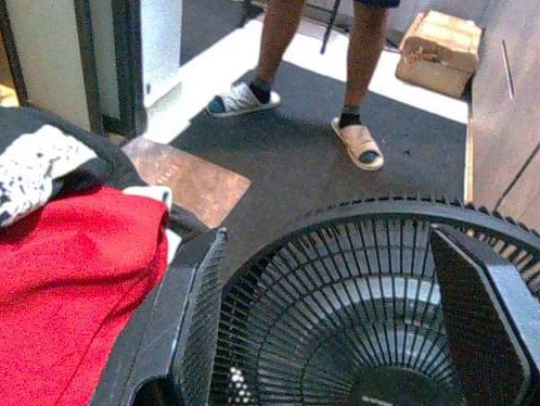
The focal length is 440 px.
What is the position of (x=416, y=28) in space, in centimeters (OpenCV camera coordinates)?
(52.8, -62.7, 152.0)

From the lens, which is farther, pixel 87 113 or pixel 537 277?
pixel 87 113

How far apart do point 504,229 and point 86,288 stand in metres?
0.238

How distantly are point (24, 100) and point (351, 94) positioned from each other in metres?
0.831

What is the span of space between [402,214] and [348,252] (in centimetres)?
5.3

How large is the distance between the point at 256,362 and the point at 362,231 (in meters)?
0.154

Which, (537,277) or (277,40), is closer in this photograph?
(537,277)

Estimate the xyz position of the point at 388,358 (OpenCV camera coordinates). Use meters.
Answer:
(0.089, 0.116, 0.326)

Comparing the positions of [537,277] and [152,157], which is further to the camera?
[152,157]

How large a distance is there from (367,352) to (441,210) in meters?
0.130

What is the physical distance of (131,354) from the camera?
0.073 metres

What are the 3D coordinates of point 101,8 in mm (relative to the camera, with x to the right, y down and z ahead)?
(-361, -417, 920)

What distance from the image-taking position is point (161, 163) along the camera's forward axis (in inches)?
42.34

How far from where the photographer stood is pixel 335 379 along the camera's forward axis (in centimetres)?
35.0

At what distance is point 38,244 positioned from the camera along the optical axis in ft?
0.710

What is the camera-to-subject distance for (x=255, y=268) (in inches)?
13.17

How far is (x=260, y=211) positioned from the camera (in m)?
1.022

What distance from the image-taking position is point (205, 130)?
118.3cm

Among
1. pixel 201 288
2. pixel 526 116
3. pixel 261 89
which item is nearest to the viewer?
pixel 201 288

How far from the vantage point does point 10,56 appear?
3.207 feet

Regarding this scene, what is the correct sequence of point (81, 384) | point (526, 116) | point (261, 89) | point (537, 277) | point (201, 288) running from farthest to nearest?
point (261, 89), point (526, 116), point (537, 277), point (81, 384), point (201, 288)

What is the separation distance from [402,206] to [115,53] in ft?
2.966

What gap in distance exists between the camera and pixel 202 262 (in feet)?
0.297
